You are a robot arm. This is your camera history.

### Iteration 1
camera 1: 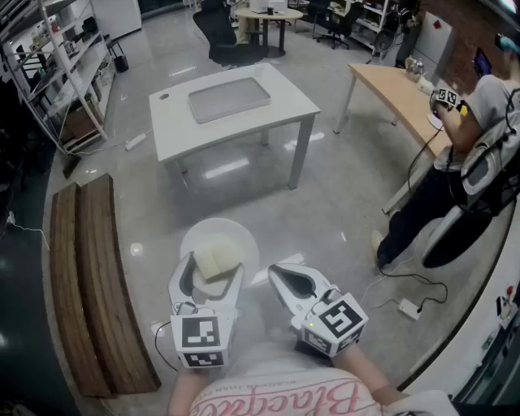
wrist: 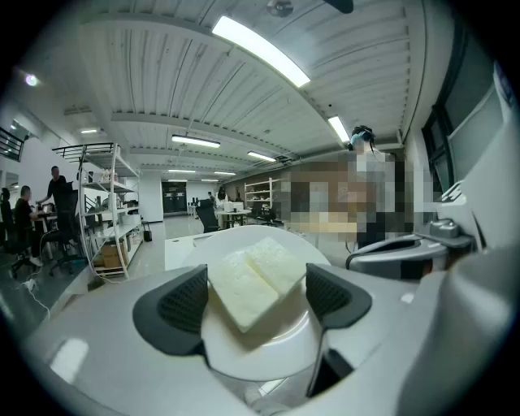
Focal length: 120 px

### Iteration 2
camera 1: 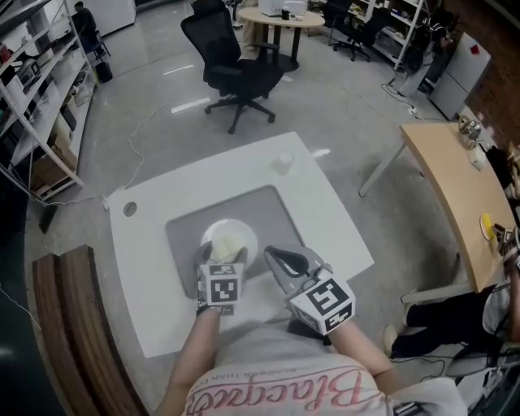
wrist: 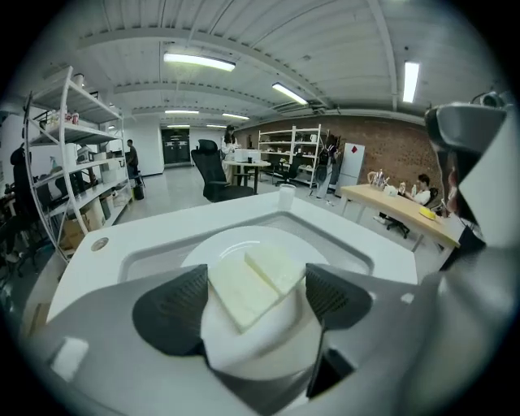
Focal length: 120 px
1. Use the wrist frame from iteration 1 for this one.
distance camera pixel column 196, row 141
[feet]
About 7.7 feet
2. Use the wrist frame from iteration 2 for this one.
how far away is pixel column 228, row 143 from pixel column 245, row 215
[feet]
About 8.2 feet
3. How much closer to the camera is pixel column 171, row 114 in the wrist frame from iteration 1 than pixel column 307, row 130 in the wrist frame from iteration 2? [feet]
4.4 feet
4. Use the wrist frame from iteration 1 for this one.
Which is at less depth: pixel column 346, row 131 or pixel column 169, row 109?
Pixel column 169, row 109
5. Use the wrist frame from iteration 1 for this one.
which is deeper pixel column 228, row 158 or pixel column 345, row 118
Pixel column 228, row 158
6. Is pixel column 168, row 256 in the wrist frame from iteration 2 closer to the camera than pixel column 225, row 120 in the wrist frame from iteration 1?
Yes
